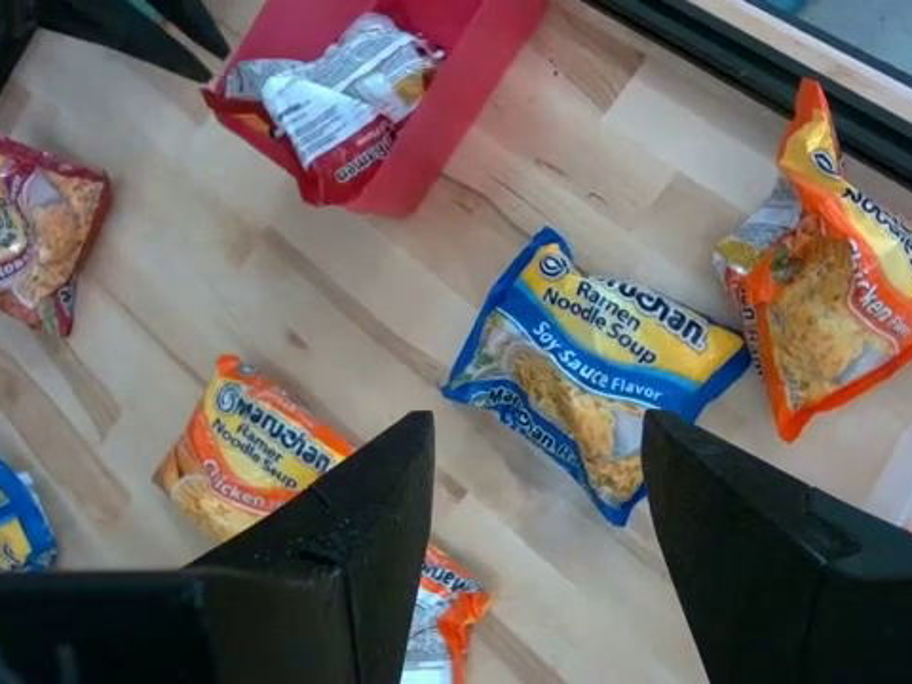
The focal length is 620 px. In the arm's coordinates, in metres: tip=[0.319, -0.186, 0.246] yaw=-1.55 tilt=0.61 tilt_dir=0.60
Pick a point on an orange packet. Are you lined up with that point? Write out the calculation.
Orange packet: at (863, 287)
Where the gripper would land if lowered straight down: (675, 436)
Offset right in the picture ≈ 0.083 m
Offset up in the picture ≈ 0.061 m
Picture right, in the arm's axes = (cos(yaw), sin(yaw)) = (cos(-1.55), sin(-1.55)) = (0.021, -1.000)
Picture up, in the arm's axes = (-sin(yaw), cos(yaw)) = (1.000, 0.021)
Move = offset right × picture right + offset up × picture up = 0.083 × (0.021, -1.000) + 0.061 × (1.000, 0.021) = (0.063, -0.082) m
New position = tip + move = (0.319, -0.186) + (0.063, -0.082) = (0.382, -0.268) m
Distance to move = √(0.063² + (-0.082)²) = 0.103 m
Lined up (within 0.02 m)? 0.103 ≥ 0.02, so no
